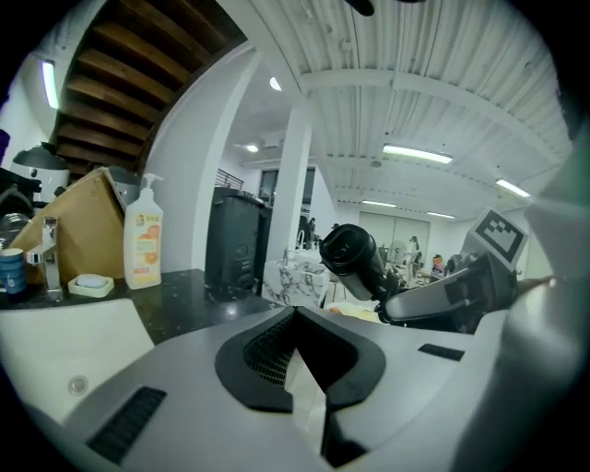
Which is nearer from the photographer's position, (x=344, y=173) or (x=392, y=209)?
(x=344, y=173)

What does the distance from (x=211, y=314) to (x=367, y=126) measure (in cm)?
272.4

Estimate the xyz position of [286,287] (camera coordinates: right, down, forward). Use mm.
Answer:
(-52, 357, 969)

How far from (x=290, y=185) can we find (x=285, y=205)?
0.703ft

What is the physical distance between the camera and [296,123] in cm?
140.6

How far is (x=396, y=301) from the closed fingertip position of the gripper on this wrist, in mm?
104

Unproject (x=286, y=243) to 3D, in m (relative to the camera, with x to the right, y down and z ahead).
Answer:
(-0.074, 0.063, 1.410)

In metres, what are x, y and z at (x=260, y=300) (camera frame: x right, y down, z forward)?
(-0.096, 0.181, 0.379)

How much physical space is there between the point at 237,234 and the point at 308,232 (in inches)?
75.21

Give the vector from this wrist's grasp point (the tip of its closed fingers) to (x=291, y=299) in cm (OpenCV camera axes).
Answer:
(-2.0, 38.9, 84.0)

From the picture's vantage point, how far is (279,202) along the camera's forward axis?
4.737 feet

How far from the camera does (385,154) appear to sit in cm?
219.6

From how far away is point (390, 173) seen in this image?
110.22 inches

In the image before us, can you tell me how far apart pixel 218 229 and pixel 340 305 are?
1.598 meters

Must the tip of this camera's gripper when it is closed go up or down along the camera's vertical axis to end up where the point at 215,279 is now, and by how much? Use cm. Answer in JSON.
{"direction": "down", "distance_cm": 9.9}

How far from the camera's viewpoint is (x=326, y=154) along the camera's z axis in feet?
8.818

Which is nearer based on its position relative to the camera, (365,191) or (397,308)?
(397,308)

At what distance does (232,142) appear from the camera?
4.987m

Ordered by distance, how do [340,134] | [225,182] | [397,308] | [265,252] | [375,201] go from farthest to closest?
[225,182], [375,201], [340,134], [265,252], [397,308]

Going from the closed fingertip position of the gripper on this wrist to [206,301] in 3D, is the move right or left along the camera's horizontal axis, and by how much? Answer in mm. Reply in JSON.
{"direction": "left", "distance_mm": 230}

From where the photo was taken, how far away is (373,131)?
1.729 meters

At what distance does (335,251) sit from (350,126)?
8.383 feet

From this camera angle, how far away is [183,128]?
0.851m

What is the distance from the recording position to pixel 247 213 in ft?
3.815

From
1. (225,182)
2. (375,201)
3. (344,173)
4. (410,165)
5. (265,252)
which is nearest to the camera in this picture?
(265,252)

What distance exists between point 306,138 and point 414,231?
4.794m

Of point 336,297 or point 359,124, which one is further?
point 336,297
